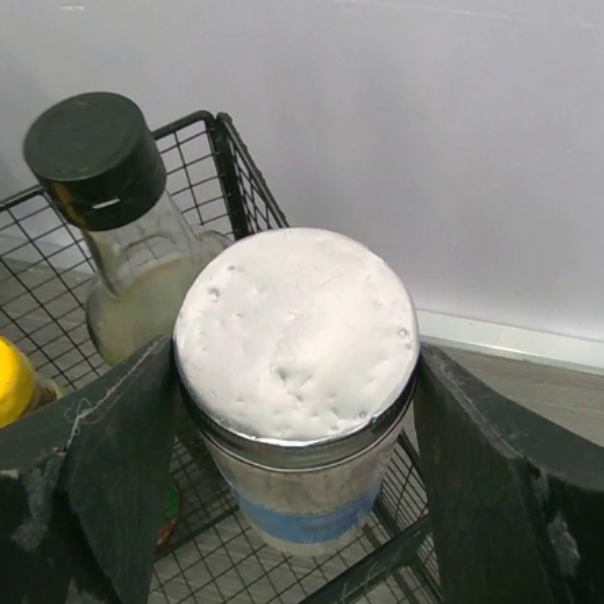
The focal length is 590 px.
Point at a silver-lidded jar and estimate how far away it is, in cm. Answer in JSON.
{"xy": [295, 331], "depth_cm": 12.8}
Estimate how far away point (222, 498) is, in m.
0.367
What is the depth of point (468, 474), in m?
0.090
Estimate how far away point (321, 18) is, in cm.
27.5
